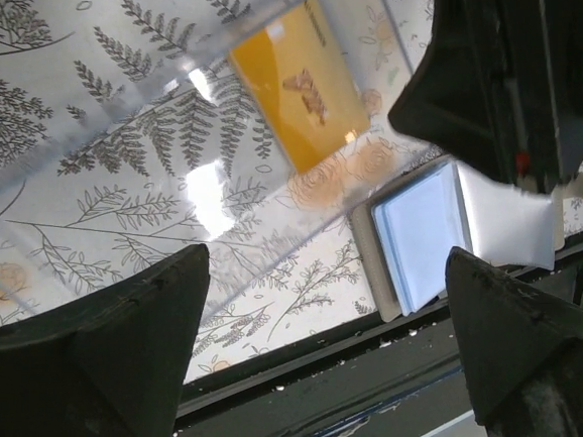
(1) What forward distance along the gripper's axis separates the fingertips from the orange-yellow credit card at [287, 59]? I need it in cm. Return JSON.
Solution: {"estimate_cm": 12.6}
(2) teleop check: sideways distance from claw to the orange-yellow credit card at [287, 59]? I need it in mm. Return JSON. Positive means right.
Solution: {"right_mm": -21}
